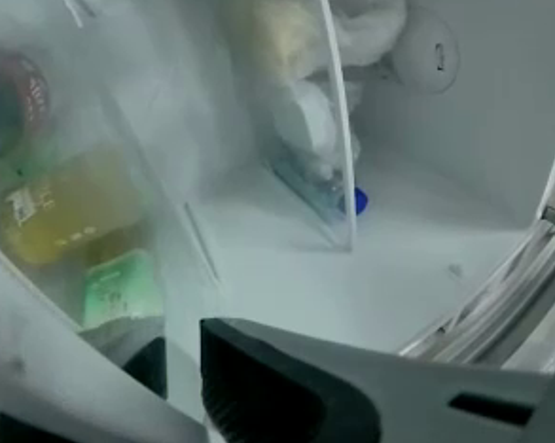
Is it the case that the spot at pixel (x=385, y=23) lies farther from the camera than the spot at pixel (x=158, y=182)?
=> No.
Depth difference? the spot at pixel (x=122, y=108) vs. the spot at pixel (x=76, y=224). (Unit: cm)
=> Approx. 16.2cm.
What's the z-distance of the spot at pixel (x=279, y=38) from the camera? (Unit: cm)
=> Approx. 31.8cm.
